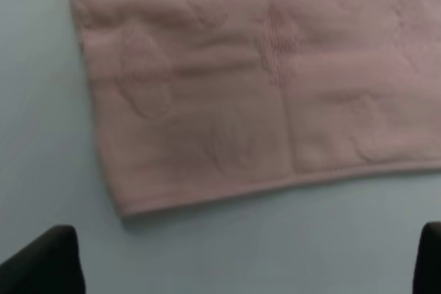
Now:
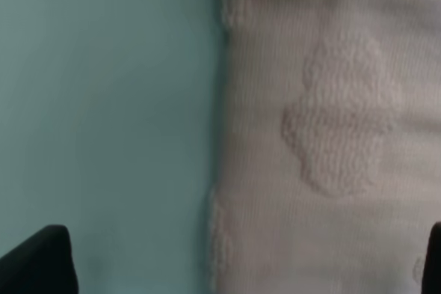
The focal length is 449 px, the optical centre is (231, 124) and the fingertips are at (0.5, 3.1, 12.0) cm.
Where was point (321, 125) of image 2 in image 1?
[135, 82]
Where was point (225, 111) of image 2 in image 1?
[89, 86]
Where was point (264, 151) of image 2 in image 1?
[112, 101]
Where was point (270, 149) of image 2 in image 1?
[114, 100]
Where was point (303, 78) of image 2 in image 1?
[119, 59]
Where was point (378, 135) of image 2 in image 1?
[164, 82]
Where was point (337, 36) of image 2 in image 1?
[130, 37]
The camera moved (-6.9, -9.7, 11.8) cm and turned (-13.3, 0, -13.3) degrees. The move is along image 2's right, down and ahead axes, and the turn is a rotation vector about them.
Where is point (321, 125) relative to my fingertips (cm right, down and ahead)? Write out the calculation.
Same point in image 1: (135, 82)
Lens distortion: small
With the camera's turn undone = (135, 82) rotated by (13.3, 0, 13.3) degrees = (155, -49)
Shift in y = -49 - 125 = -174 px
Pixels from centre = -49 - 124 = -173 px
Depth = (focal length * move down - pixels from centre * move ahead) / shift = (449 * (-9.7) - (-173) * 11.8) / (-174) = (-4355.3 - (-2041.4)) / (-174) = -2313.9 / (-174) = 13.3 cm
Right of the camera = (x - centre x) * depth / focal length = (321 - 231) * 13.3 / 449 = 2.7 cm
Down from the camera = (y - centre y) * depth / focal length = (125 - 124) * 13.3 / 449 = 0.0 cm
From the fingertips = (right, down, depth) - fingertips = (2.7, 0.0, 13.3) - (0.5, 3.1, 12.0) = (2.2, -3.1, 1.3) cm
If I closed now, would that point be between the fingertips? no
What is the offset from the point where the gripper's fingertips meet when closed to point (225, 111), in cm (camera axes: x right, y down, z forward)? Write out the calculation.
Same point in image 1: (89, 86)
Lens distortion: small
With the camera's turn undone = (89, 86) rotated by (13.3, 0, 13.3) degrees = (107, -57)
Shift in y = -57 - 111 = -168 px
Pixels from centre = -57 - 124 = -181 px
Depth = (focal length * move down - pixels from centre * move ahead) / shift = (449 * (-9.7) - (-181) * 11.8) / (-168) = (-4355.3 - (-2135.8)) / (-168) = -2219.5 / (-168) = 13.2 cm
Right of the camera = (x - centre x) * depth / focal length = (225 - 231) * 13.2 / 449 = -0.2 cm
Down from the camera = (y - centre y) * depth / focal length = (111 - 124) * 13.2 / 449 = -0.4 cm
From the fingertips = (right, down, depth) - fingertips = (-0.2, -0.4, 13.2) - (0.5, 3.1, 12.0) = (-0.7, -3.5, 1.2) cm
If I closed now, would that point be between the fingertips? no
